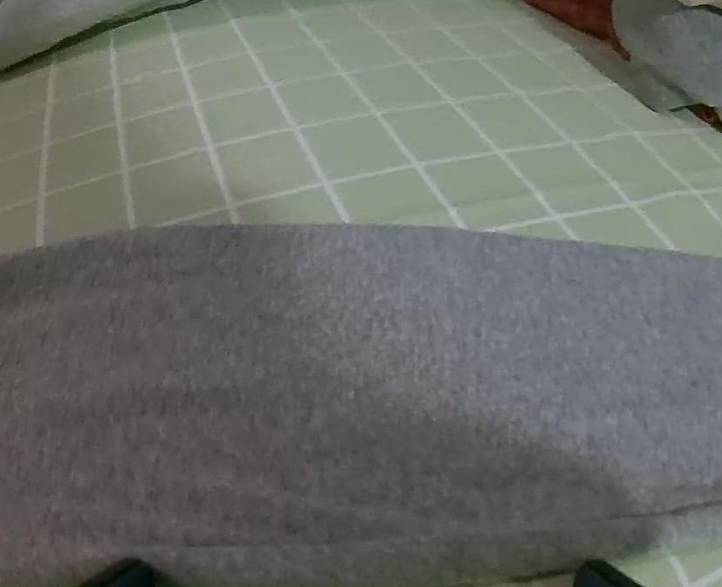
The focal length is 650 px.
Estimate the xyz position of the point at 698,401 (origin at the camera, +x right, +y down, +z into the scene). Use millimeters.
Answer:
(104, 30, 179)

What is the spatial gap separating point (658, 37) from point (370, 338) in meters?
0.225

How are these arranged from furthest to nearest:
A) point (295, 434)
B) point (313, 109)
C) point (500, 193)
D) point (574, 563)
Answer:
point (313, 109), point (500, 193), point (295, 434), point (574, 563)

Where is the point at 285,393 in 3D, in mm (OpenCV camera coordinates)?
(-21, 28, 180)

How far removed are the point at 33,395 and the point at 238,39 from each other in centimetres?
25.4

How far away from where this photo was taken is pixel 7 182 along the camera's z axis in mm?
264

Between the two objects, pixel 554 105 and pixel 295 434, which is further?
pixel 554 105

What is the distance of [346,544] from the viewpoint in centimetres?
14.7

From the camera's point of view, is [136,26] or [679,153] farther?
[136,26]

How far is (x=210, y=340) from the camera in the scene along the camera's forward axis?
19.2cm

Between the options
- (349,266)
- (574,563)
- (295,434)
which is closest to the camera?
(574,563)

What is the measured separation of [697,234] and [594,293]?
0.230 ft

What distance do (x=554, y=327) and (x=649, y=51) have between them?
0.188m

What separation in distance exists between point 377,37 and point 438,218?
16.8cm

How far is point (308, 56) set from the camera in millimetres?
335

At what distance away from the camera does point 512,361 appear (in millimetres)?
189

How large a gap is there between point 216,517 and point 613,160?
22.4 centimetres

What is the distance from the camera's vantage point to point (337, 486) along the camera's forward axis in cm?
16.0

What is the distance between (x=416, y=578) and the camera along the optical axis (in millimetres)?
143

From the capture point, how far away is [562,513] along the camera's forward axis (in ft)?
0.505

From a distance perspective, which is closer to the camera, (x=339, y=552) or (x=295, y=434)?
(x=339, y=552)

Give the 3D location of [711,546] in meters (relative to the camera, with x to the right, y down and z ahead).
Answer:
(0.096, 0.065, 0.147)

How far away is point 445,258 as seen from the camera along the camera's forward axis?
0.218m
